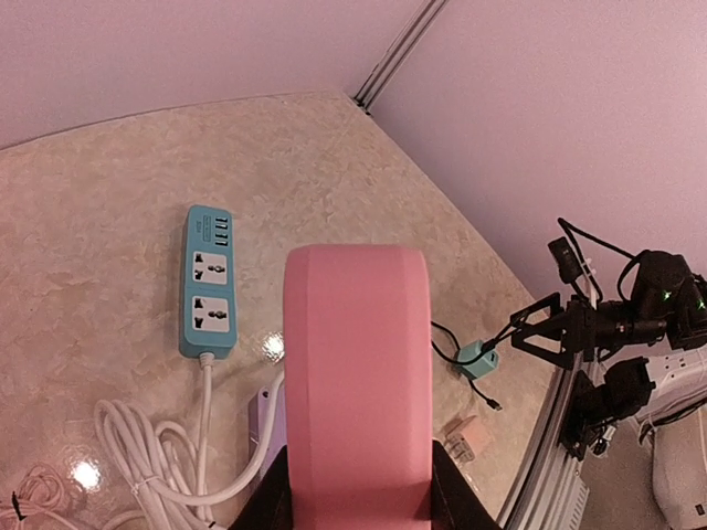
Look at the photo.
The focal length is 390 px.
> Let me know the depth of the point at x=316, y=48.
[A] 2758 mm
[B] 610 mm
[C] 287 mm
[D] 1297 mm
B
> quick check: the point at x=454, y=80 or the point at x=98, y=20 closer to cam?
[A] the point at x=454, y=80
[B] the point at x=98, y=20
B
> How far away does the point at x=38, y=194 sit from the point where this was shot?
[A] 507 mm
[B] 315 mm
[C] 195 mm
B
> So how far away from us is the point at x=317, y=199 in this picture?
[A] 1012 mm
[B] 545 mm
B
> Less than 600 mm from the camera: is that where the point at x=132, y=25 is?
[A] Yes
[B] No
A
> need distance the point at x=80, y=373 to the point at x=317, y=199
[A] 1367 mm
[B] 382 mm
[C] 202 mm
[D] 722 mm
B
